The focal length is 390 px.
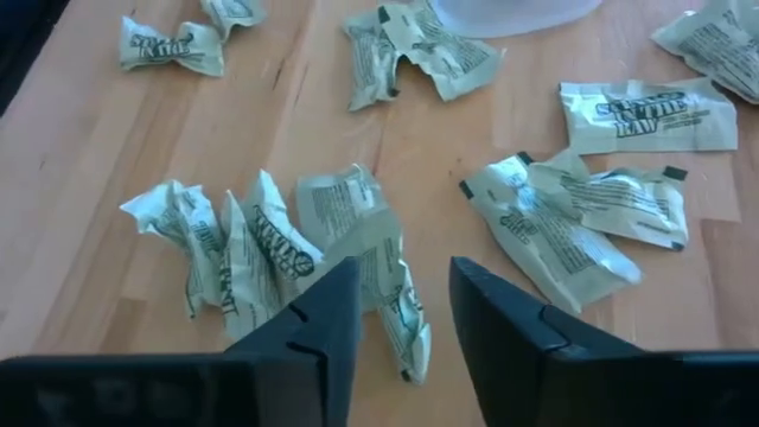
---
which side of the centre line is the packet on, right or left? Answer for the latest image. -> right
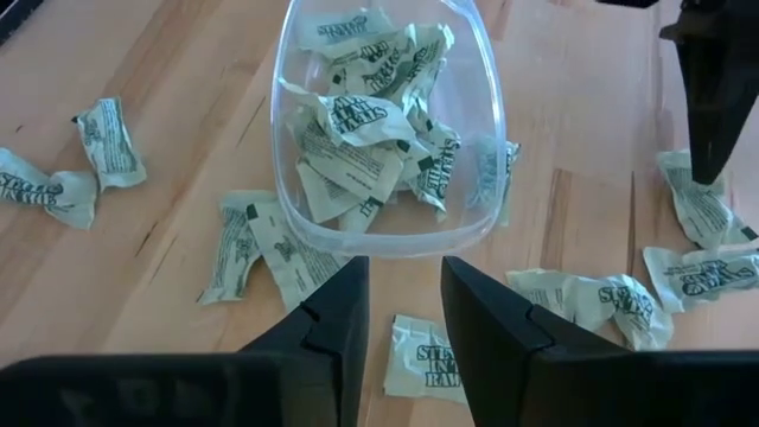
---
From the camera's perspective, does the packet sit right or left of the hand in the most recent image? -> right
